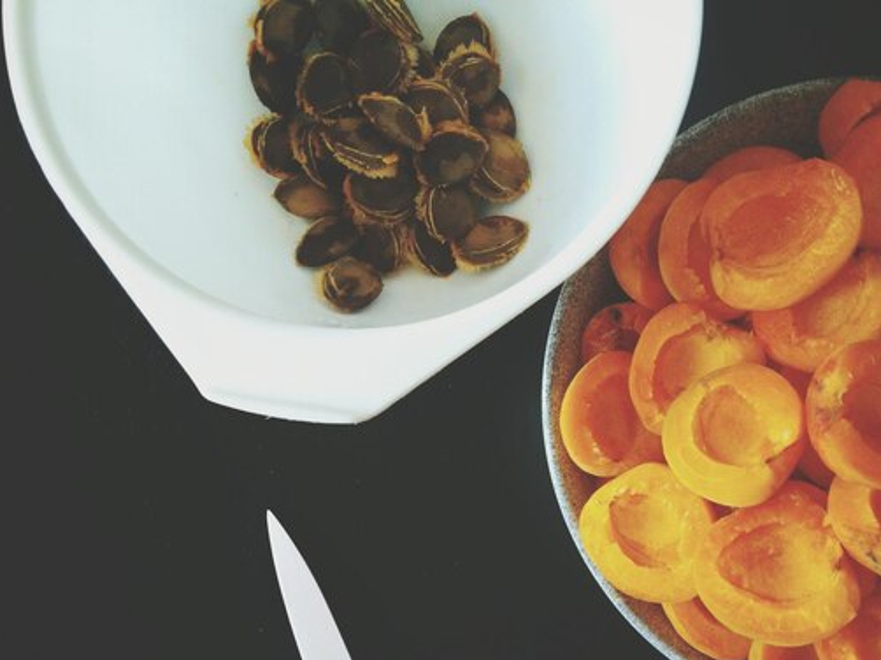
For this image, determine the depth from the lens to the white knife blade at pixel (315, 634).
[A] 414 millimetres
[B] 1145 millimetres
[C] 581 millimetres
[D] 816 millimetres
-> [C]
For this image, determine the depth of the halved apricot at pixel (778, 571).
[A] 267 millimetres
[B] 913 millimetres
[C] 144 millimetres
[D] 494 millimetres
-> [D]
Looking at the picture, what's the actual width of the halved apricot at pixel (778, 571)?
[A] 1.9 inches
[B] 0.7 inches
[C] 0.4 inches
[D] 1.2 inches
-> [A]
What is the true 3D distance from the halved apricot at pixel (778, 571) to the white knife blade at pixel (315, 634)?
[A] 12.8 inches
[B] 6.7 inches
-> [B]
